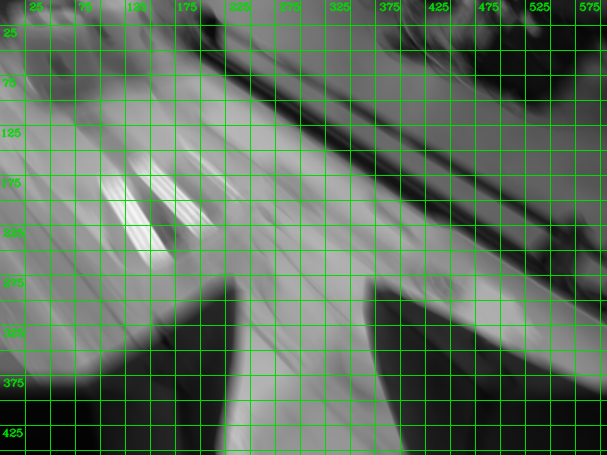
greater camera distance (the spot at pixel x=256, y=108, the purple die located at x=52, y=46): the spot at pixel x=256, y=108
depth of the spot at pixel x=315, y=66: 254.6 centimetres
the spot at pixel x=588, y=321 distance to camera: 33.6 centimetres
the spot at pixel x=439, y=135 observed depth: 223.9 centimetres
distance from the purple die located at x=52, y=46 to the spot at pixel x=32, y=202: 20.0 centimetres
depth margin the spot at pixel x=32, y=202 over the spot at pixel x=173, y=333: 30.7 centimetres
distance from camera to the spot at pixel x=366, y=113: 226.5 centimetres
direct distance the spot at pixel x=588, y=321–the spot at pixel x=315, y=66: 245.7 centimetres
